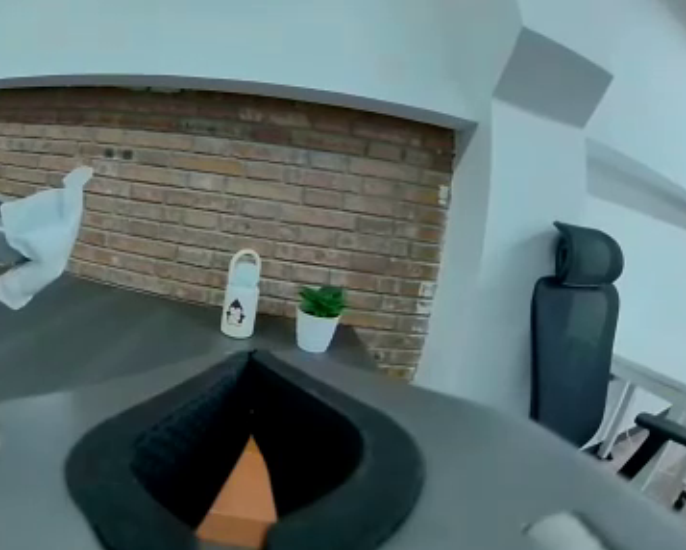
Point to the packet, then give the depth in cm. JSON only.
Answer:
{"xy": [43, 233], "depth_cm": 11.4}

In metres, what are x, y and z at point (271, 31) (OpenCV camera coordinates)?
(-0.156, -0.667, 0.612)

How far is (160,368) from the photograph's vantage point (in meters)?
0.489

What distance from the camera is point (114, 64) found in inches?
20.27

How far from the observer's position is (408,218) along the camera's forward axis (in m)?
0.953

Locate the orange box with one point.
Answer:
(245, 487)

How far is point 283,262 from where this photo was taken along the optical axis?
892mm

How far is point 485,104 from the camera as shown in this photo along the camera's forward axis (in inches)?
30.08

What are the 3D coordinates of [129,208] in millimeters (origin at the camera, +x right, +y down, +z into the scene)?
(-674, -192, 744)

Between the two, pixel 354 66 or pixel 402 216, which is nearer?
pixel 354 66

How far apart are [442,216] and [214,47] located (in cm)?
88.4

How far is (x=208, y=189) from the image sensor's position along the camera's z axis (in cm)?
79.3

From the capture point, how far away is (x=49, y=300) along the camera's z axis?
527 mm

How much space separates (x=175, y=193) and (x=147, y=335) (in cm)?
45.4

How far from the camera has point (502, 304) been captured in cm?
85.5

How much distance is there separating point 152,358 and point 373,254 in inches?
27.14

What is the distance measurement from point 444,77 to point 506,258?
1.781ft

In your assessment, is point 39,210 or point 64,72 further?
point 64,72
